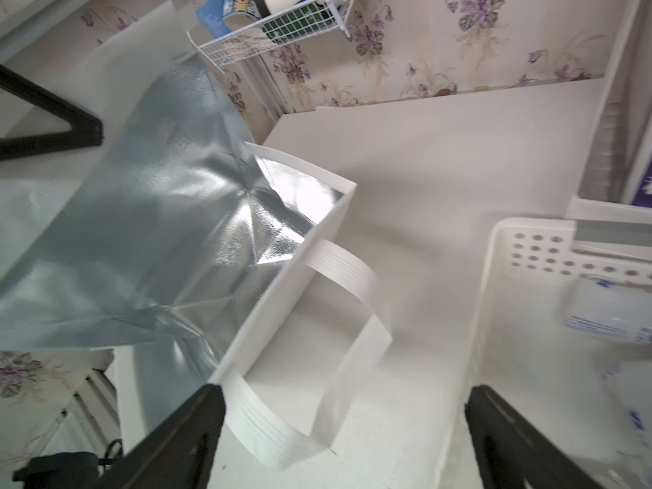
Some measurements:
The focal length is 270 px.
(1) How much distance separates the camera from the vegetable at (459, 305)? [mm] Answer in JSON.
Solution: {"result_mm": null}
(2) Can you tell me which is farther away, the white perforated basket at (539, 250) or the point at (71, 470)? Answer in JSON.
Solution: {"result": "point at (71, 470)"}
